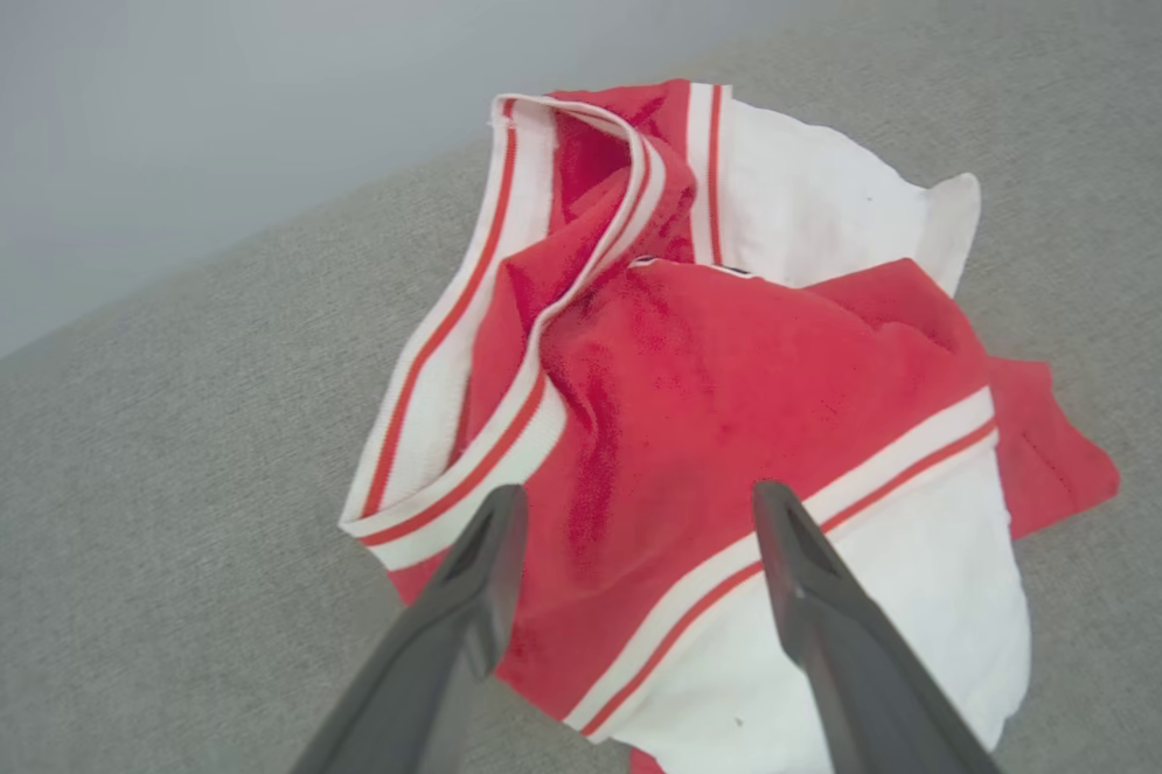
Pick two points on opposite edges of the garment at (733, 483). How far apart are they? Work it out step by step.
Actual span ≈ 23.9 cm
Opposite edges: (632, 752), (861, 148)
Apparent span = √((861 − 632)² + (752 − 148)²) = 646 px
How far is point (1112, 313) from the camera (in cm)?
22.8
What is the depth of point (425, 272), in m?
0.261
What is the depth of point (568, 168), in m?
0.222
